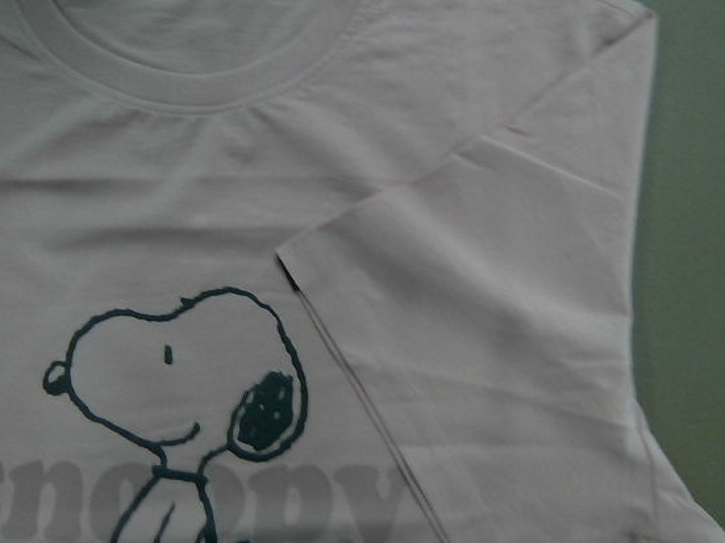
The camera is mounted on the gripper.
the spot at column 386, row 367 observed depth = 10.8 inches.
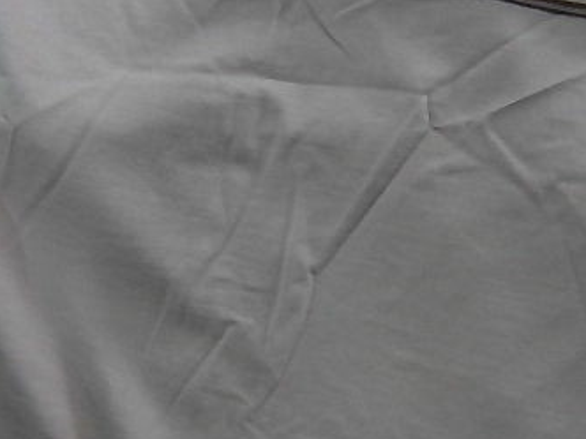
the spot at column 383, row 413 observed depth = 11.2 inches.
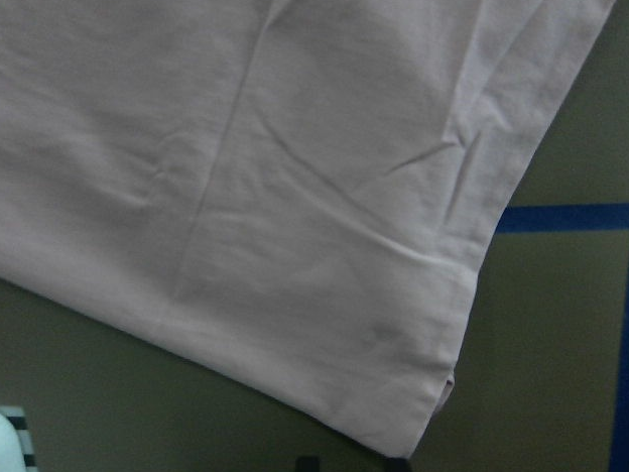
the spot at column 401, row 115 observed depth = 6.6 inches.
